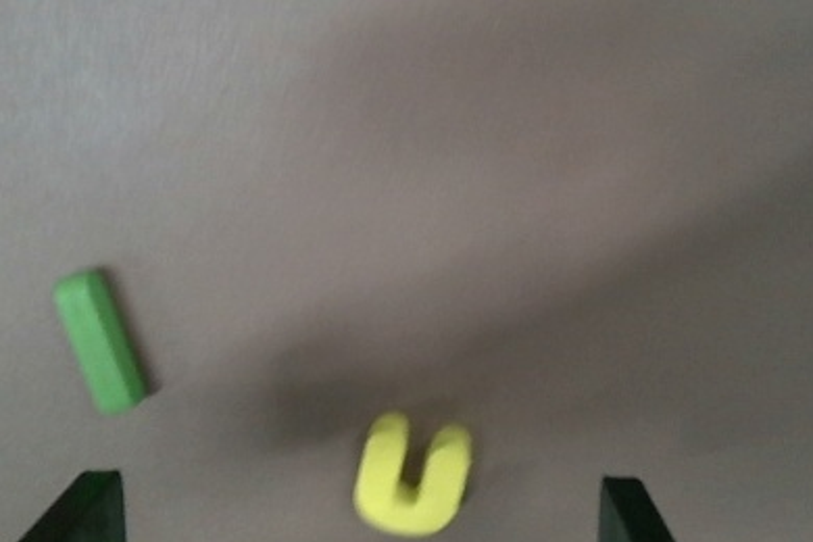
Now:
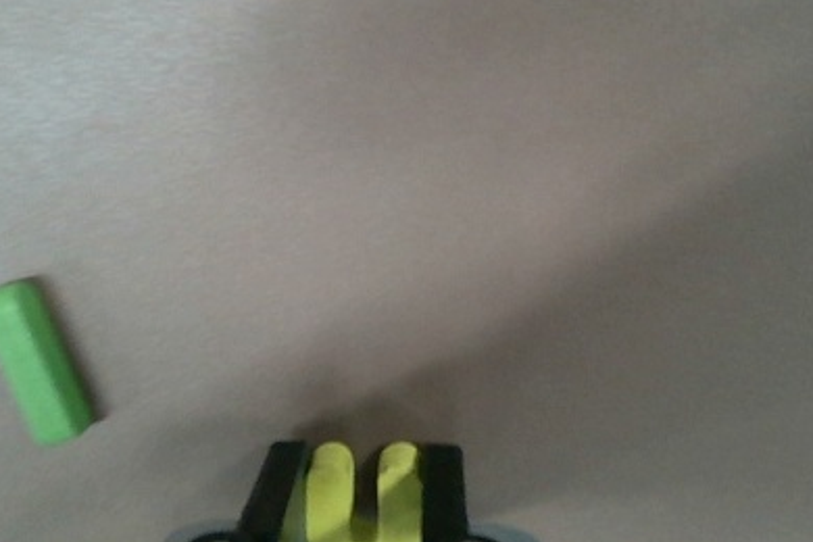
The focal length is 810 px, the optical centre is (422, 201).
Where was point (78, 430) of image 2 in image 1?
[134, 401]
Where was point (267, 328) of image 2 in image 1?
[304, 315]
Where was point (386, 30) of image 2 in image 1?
[413, 59]
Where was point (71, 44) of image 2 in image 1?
[142, 66]
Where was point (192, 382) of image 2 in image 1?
[237, 362]
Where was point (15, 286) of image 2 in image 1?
[86, 275]
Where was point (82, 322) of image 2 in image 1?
[142, 306]
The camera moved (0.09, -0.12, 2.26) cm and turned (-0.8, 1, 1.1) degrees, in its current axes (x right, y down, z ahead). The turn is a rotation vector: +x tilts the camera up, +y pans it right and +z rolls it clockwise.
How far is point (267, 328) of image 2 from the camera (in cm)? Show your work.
Same point in image 1: (304, 315)
Lens distortion: small
Without the rotation = (304, 315) rotated by (0.8, -1, -1.1) degrees = (292, 306)
Parallax in x = 292 − 267 = 25 px
Pixels from centre = 292 − 422 = -130 px
Depth = (focal length × move right − pixels from centre × move ahead) / parallax = (810 × 0.09 − (-130) × 2.26) / 25 = (72.9 − (-293.8)) / 25 = 366.7 / 25 = 14.7 cm
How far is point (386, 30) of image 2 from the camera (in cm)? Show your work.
Same point in image 1: (413, 59)
Lens distortion: small
Without the rotation = (413, 59) rotated by (0.8, -1, -1.1) degrees = (396, 48)
Parallax in y = 48 − 30 = 18 px
Pixels from centre = 48 − 201 = -153 px
Depth = (focal length × move down − pixels from centre × move ahead) / parallax = (810 × (-0.12) − (-153) × 2.26) / 18 = (-97.2 − (-345.78)) / 18 = 248.58 / 18 = 13.8 cm
